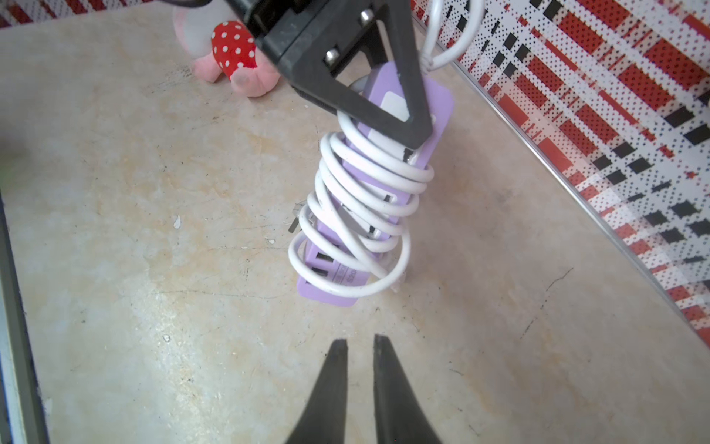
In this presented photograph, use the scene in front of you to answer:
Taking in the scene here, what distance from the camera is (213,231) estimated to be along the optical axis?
0.318 m

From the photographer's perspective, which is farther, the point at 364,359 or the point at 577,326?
the point at 577,326

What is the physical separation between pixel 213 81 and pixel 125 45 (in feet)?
0.534

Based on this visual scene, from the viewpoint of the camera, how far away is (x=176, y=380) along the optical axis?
0.842ft

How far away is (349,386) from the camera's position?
0.283 metres

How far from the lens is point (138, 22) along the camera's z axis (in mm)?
433

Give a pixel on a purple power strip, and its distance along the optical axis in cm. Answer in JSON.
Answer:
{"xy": [354, 277], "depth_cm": 17.9}

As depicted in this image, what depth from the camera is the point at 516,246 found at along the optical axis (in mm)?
376

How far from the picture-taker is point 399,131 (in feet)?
0.444

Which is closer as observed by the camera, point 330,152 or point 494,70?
point 330,152

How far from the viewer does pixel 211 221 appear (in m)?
0.323

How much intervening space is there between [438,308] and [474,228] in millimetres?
131

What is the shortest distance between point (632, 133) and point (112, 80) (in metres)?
0.799

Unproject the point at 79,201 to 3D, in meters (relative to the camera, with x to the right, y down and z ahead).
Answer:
(-0.345, -0.019, 0.308)

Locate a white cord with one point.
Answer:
(357, 188)

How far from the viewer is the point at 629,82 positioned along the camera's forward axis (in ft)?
1.171

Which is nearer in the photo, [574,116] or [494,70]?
[574,116]

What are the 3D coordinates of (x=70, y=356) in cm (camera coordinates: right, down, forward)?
(-29.1, 13.1, 25.1)

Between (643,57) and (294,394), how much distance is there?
59.7cm
